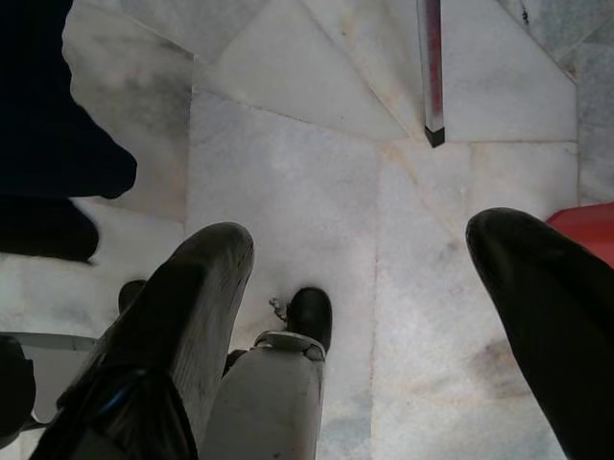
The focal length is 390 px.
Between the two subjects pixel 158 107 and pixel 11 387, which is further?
pixel 158 107

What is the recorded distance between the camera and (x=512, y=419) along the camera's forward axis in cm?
61.7

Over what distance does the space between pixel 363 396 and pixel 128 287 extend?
1.406ft

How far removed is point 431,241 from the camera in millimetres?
615

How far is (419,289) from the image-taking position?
0.628m

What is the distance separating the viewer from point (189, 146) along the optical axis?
63.4 cm

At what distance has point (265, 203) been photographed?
0.630 metres

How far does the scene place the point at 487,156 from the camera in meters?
0.606

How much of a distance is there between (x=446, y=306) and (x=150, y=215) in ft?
1.674

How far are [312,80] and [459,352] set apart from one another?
502mm

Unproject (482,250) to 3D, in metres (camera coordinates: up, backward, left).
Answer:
(-0.006, -0.095, -0.044)

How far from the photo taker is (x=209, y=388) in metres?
0.071

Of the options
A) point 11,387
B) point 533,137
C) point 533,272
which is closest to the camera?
point 533,272

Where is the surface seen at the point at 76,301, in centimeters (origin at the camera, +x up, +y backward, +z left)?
(-12.5, -64.1, 38.4)

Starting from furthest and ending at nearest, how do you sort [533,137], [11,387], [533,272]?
[533,137]
[11,387]
[533,272]

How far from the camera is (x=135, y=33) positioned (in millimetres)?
633

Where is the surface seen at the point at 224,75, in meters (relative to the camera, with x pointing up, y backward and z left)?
(0.248, -0.628, 0.133)

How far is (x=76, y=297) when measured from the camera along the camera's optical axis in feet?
2.102

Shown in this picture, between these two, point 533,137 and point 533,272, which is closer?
point 533,272

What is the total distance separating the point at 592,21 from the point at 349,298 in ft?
1.885

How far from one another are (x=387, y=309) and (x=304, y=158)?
28.1cm

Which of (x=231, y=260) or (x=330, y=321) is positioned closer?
(x=231, y=260)

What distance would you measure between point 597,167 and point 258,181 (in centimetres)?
53.5
